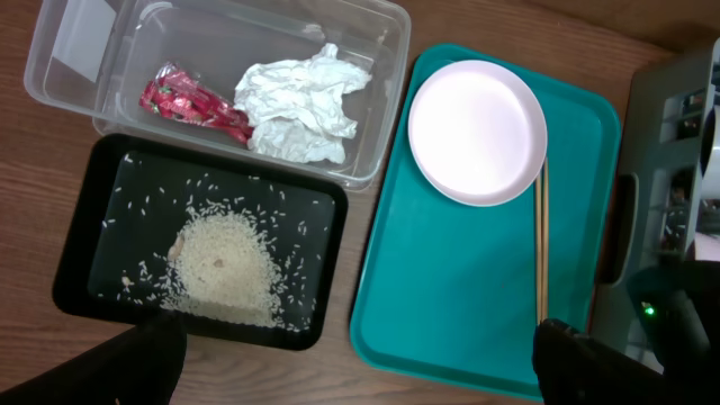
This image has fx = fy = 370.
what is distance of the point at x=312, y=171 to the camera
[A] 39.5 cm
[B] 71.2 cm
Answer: [A]
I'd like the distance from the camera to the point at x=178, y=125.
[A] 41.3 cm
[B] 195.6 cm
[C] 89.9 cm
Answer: [A]
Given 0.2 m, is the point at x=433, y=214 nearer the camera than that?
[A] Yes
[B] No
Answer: [B]
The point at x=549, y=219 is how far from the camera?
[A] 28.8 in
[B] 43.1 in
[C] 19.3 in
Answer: [C]
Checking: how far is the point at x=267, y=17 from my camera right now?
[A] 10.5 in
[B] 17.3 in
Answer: [B]
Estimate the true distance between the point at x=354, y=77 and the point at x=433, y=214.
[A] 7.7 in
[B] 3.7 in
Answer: [A]
